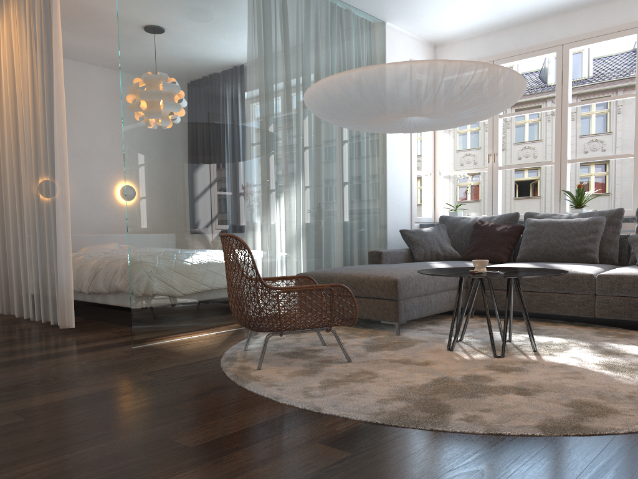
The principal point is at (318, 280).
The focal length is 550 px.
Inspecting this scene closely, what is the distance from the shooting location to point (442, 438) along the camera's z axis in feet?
6.17

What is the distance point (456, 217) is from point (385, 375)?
320cm

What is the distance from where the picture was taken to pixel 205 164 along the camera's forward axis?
390cm

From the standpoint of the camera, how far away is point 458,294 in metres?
3.28

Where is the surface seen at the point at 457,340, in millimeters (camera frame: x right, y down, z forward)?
(877, 378, 3485)

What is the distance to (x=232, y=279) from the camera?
291 centimetres

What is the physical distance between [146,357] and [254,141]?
6.17 ft

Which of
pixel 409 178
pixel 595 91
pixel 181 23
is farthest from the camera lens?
pixel 595 91

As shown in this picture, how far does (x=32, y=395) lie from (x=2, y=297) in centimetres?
289

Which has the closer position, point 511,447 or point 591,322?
point 511,447

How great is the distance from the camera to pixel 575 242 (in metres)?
4.50

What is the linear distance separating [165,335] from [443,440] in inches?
92.8

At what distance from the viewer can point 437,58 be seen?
614 centimetres

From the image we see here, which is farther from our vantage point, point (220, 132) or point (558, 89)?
point (558, 89)

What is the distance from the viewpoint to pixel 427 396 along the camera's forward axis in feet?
7.69

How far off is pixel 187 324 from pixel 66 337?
35.6 inches

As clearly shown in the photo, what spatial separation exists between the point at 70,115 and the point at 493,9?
15.6 ft

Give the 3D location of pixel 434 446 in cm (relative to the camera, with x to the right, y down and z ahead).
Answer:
(38, 54, 181)

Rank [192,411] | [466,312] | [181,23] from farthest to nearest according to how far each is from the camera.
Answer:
[466,312], [181,23], [192,411]

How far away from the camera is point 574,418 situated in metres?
2.03

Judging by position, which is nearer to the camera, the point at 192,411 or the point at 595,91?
the point at 192,411

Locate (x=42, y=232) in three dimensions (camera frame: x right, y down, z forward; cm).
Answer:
(-220, -39, 437)

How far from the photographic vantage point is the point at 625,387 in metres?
2.41
